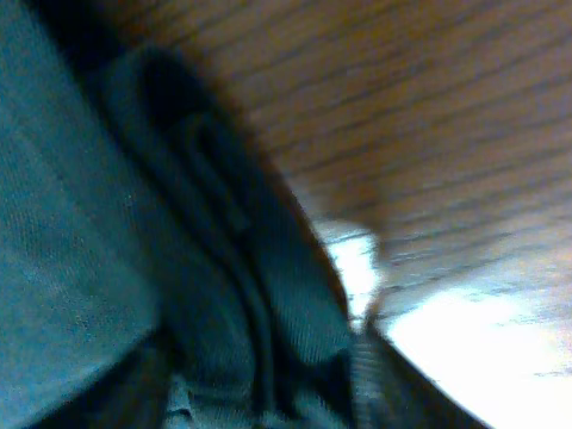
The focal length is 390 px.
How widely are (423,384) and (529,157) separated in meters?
0.043

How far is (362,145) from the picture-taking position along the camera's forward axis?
7.2 cm

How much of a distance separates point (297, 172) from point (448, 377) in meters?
0.065

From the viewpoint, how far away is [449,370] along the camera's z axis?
9.7 centimetres

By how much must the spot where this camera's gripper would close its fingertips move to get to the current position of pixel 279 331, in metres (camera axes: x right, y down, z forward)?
(0.003, -0.009, -0.011)

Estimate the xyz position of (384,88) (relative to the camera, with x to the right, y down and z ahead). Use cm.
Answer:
(1.7, -2.1, 6.6)

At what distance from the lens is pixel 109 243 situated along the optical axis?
78mm

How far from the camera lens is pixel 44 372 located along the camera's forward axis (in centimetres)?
10.1

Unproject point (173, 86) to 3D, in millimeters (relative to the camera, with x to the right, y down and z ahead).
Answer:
(-20, -23, 69)

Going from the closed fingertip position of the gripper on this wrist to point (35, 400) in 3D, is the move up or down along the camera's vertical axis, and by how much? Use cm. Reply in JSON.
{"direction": "down", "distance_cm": 2.0}

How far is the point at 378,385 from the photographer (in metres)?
0.075

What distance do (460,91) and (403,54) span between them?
1.1 centimetres

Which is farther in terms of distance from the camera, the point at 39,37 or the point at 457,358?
the point at 457,358

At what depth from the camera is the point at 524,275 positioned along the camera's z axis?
0.262ft

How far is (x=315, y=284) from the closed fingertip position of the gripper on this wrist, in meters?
0.026

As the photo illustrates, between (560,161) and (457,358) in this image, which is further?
(457,358)

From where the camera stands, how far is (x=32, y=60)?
0.065 meters

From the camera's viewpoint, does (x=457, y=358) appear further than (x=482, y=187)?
Yes

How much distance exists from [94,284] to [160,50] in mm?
52

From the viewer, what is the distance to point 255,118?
7.3 centimetres

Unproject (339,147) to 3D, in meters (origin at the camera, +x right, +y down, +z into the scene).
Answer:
(0.010, -0.013, 0.073)

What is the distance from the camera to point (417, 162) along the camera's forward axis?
72mm

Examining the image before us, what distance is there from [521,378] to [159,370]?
0.083 m

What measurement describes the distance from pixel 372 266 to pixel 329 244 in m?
0.011

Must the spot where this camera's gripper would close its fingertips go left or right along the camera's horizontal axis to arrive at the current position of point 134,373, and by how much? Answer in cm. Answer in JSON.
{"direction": "left", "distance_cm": 2.2}
